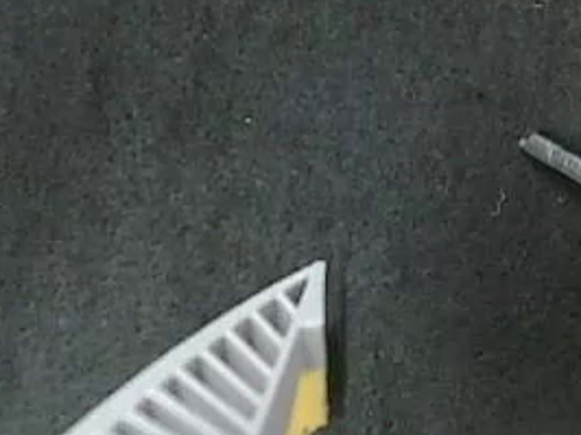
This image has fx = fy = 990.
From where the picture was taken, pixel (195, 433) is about 100mm away.
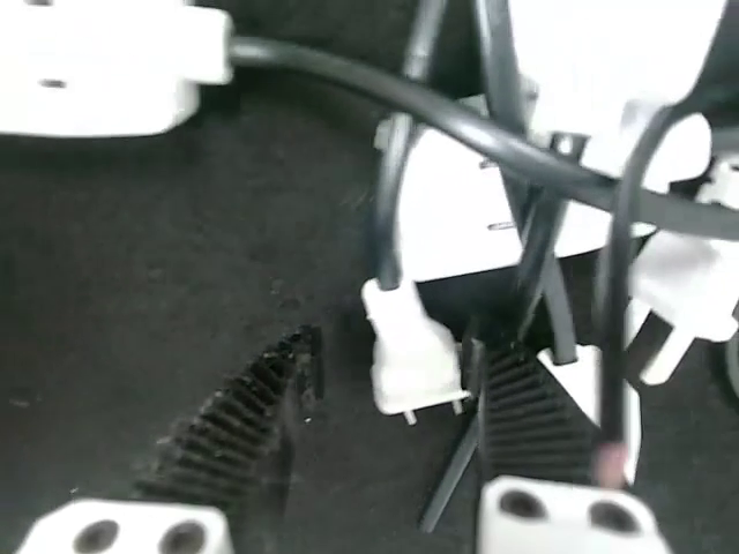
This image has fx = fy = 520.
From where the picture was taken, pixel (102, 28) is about 80mm away.
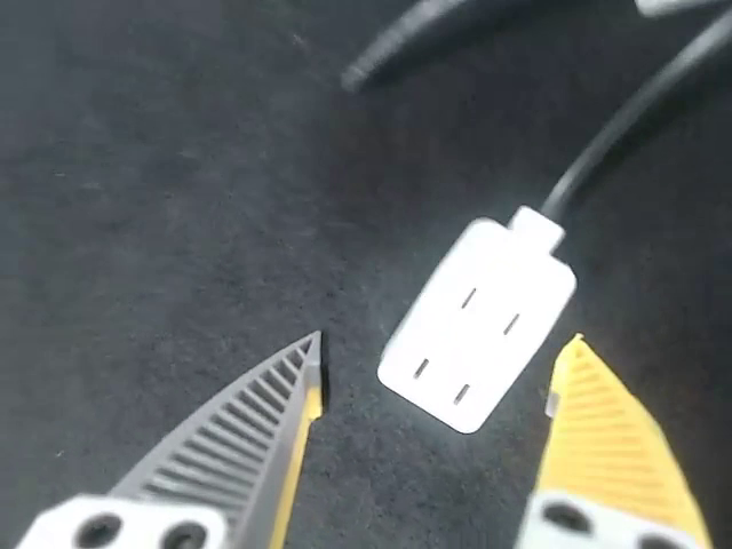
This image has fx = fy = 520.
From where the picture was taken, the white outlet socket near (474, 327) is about 125mm away.
